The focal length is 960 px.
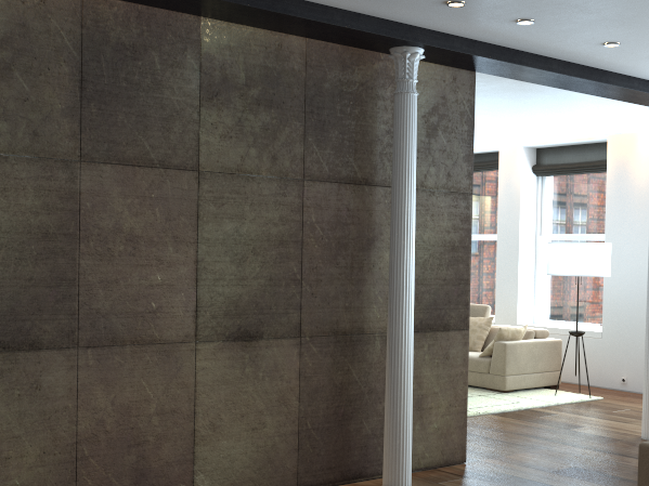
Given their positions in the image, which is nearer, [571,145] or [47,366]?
[47,366]

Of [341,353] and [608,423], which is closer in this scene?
[341,353]

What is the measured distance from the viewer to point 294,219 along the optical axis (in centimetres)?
610

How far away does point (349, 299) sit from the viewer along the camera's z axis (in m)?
6.37

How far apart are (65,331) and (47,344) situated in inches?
4.6

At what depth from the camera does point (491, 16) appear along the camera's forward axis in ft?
19.1

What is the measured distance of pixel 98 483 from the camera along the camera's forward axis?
17.4 ft

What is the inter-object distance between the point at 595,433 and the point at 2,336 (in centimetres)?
536

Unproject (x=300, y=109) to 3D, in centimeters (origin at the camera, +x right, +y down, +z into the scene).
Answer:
(-15, -84, 613)

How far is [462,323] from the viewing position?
7.01m

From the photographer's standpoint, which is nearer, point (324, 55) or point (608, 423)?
point (324, 55)

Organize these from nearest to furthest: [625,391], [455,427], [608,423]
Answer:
1. [455,427]
2. [608,423]
3. [625,391]

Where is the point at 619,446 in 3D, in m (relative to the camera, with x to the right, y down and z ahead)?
(2.43, 1.68, 7.75)

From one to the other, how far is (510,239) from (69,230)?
27.1 ft

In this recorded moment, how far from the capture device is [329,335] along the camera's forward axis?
247 inches

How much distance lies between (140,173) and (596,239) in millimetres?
7758

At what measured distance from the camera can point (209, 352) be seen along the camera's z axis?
5.74m

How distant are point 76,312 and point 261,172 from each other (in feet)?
4.70

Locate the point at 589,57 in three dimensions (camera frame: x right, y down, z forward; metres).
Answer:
(1.92, -1.34, 6.90)

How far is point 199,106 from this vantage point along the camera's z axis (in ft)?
18.7

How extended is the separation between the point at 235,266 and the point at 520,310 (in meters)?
7.34

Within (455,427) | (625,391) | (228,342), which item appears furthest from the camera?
(625,391)

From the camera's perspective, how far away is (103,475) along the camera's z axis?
5334mm
